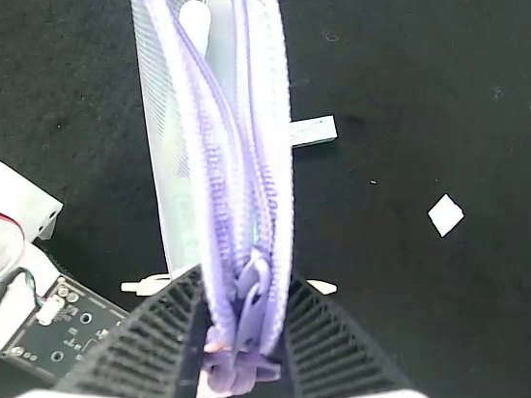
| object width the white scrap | 2.2cm. |
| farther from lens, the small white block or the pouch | The small white block. |
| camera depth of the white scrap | 31.7cm. |
